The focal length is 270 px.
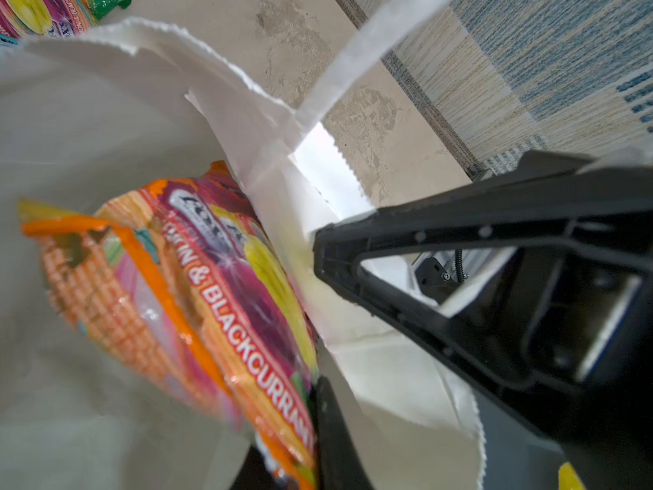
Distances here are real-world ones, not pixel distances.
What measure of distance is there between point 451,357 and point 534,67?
1.521 ft

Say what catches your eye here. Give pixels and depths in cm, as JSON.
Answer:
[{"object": "multicolour lemon-and-blackcurrant snack packet", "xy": [222, 297], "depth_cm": 6.6}]

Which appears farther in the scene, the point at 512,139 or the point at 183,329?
the point at 512,139

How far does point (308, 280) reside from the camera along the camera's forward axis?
0.358 feet

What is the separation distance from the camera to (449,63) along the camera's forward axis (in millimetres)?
455

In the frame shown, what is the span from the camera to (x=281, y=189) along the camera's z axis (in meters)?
0.090

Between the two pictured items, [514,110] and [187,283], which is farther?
[514,110]

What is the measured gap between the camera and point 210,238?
73mm

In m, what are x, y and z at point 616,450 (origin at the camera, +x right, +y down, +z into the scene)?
(0.063, 0.042, 0.068)

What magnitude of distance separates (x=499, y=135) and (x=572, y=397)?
0.503 m

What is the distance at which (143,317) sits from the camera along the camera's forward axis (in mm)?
57

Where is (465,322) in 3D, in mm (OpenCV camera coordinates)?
(45, 24, 96)

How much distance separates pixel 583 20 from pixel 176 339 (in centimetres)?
49.9

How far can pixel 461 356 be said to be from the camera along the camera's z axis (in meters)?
0.088

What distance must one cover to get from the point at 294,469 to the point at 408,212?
0.067 meters

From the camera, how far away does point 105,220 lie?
0.202 feet

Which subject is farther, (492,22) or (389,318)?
(492,22)

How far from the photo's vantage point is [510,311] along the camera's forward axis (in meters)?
0.086
